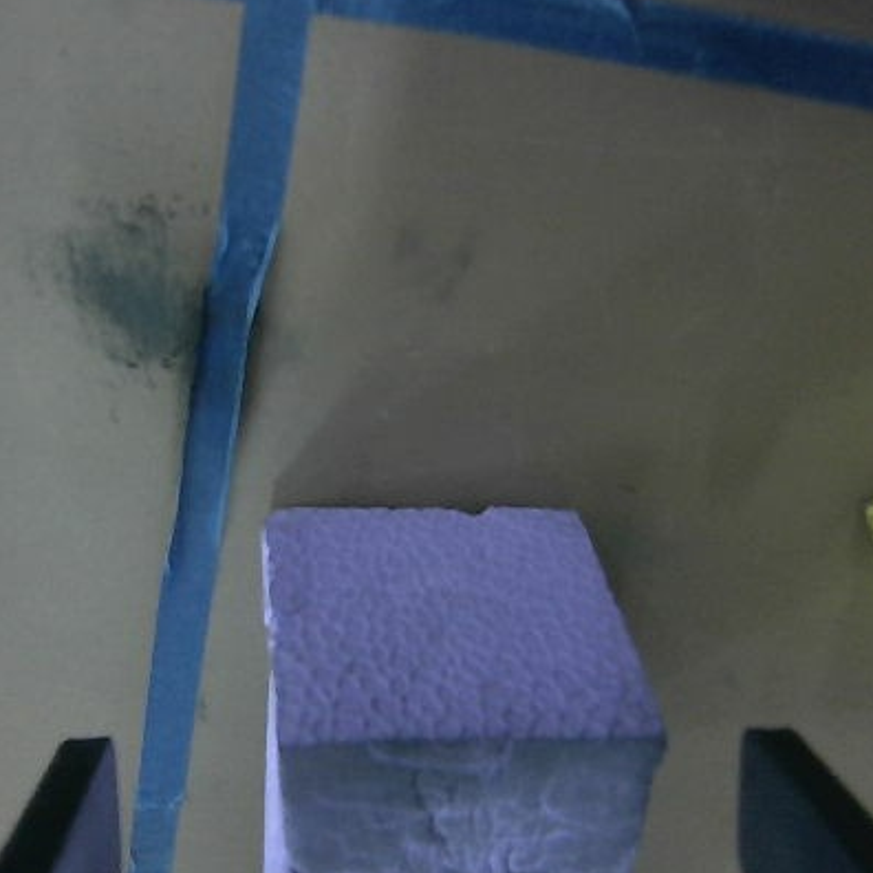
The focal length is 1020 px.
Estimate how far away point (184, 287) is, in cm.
17.1
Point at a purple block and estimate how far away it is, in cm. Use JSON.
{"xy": [457, 706], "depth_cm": 14.6}
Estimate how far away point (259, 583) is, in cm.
19.9
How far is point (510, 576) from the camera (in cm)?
17.4
